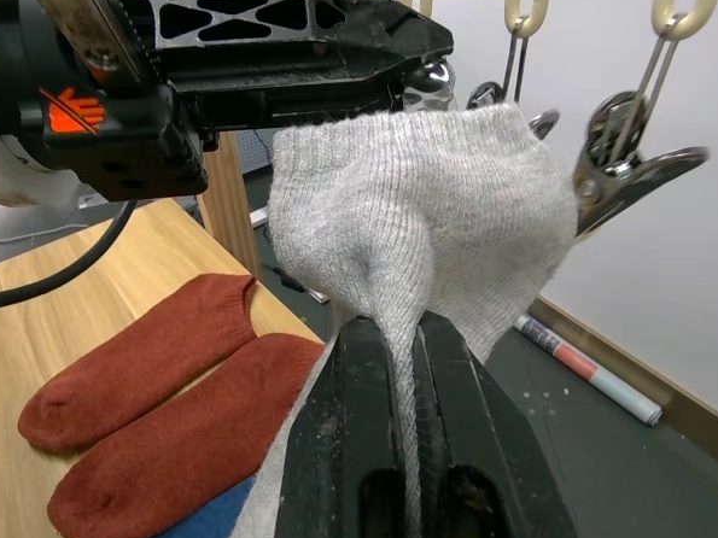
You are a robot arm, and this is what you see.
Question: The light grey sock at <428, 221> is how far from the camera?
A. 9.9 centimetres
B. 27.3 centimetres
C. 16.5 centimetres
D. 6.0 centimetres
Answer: A.

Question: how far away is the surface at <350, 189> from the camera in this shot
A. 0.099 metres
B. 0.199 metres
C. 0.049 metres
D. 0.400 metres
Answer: A.

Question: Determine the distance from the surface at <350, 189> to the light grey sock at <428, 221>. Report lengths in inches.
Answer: 0.7 inches

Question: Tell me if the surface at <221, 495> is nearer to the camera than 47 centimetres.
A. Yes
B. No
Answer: A.

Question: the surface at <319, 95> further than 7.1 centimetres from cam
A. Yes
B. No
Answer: A.

